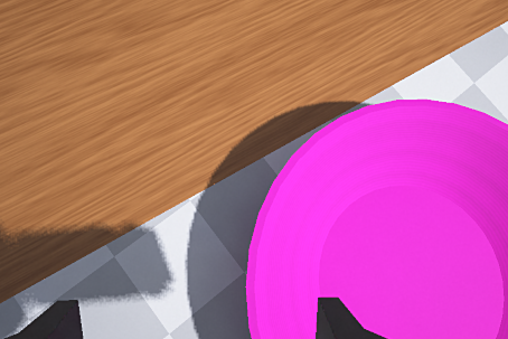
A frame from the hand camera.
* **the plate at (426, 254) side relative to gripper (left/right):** Right.
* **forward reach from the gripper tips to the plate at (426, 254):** 58 mm.
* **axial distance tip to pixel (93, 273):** 47 mm.
